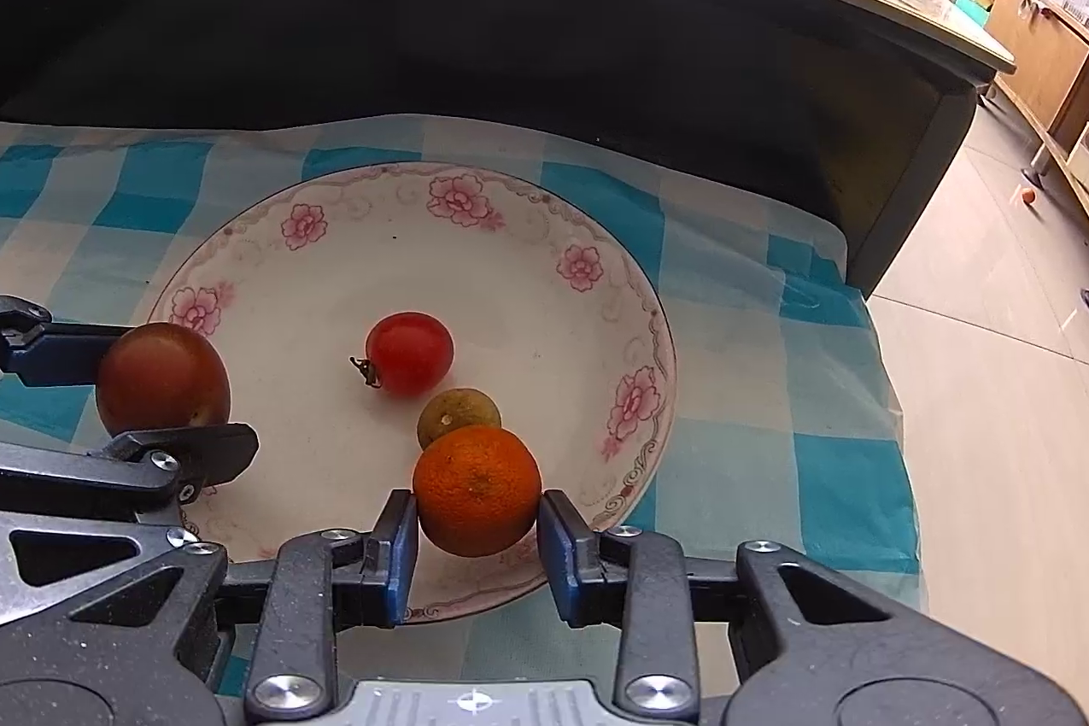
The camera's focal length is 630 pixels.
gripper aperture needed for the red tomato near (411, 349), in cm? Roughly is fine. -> 3 centimeters.
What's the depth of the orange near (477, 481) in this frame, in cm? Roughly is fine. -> 14 centimeters.
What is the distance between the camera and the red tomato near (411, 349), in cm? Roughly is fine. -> 21 centimeters.
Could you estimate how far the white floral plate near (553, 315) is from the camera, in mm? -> 237 millimeters.
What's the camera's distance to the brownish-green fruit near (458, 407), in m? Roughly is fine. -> 0.19 meters.
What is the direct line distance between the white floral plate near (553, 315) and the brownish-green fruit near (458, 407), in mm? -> 64 millimeters.
